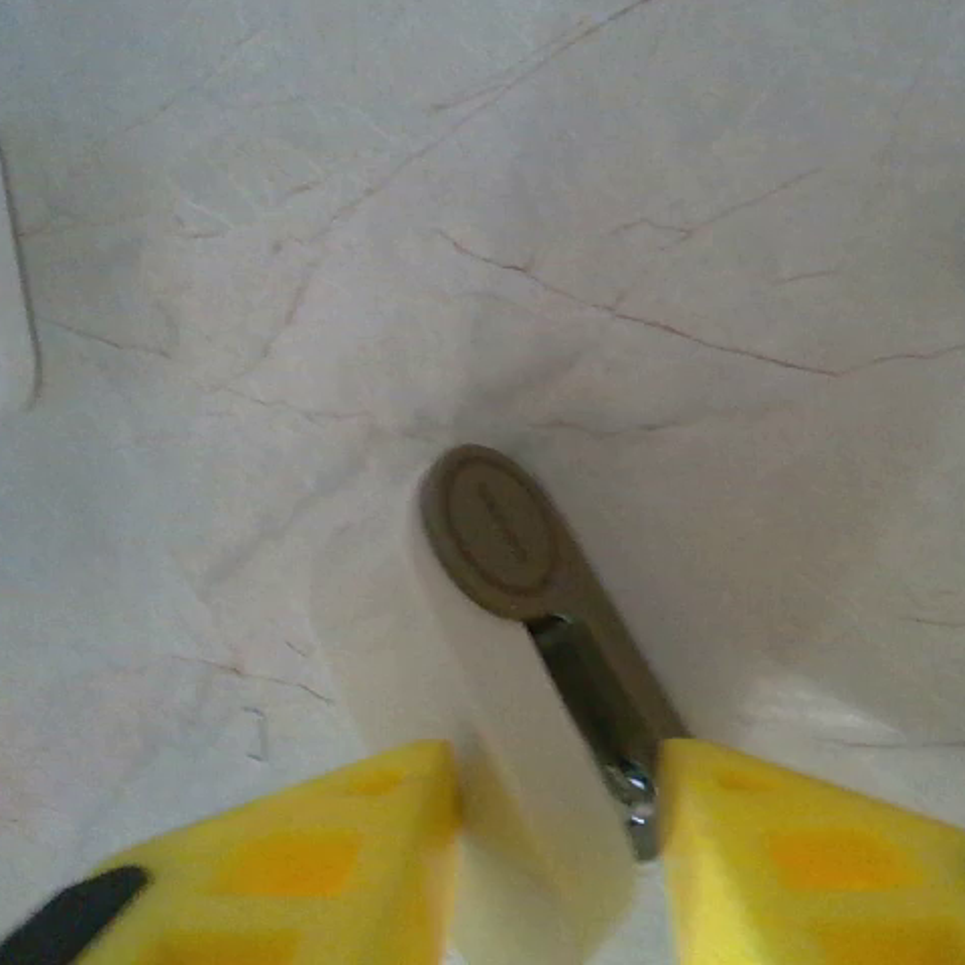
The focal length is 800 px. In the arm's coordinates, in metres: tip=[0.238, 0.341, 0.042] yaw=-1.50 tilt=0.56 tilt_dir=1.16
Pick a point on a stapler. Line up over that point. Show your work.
Stapler: pixel (521, 663)
Spot straight below the gripper: (554, 782)
Offset right in the picture ≈ -0.008 m
Offset up in the picture ≈ 0.012 m
Picture right, in the arm's axes = (cos(yaw), sin(yaw)) = (cos(-1.50), sin(-1.50)) = (0.071, -0.997)
Picture up, in the arm's axes = (-sin(yaw), cos(yaw)) = (0.997, 0.071)
Move = offset right × picture right + offset up × picture up = -0.008 × (0.071, -0.997) + 0.012 × (0.997, 0.071) = (0.011, 0.009) m
Target = tip + move = (0.238, 0.341) + (0.011, 0.009) = (0.249, 0.350) m
Length of the move = √(0.011² + 0.009²) = 0.014 m
Already lined up (within 0.02 m)? 0.014 < 0.02, so yes
